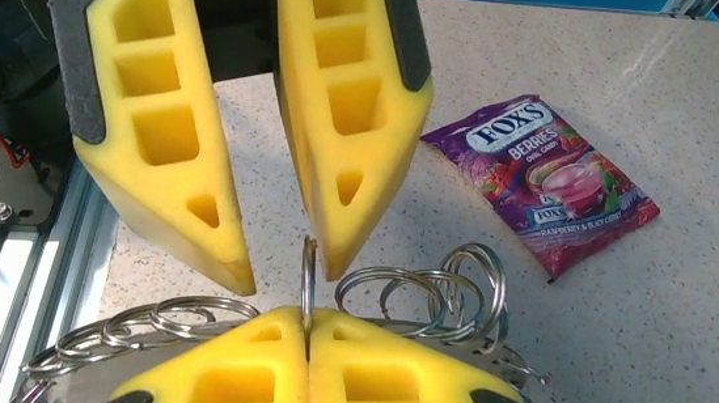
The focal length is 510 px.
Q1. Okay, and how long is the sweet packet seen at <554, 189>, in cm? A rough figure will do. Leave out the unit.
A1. 16

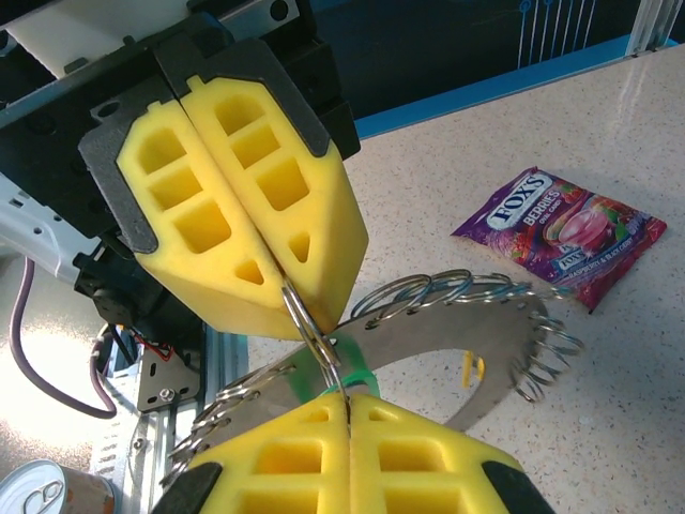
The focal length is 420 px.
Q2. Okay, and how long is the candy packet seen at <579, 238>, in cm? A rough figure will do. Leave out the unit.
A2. 16

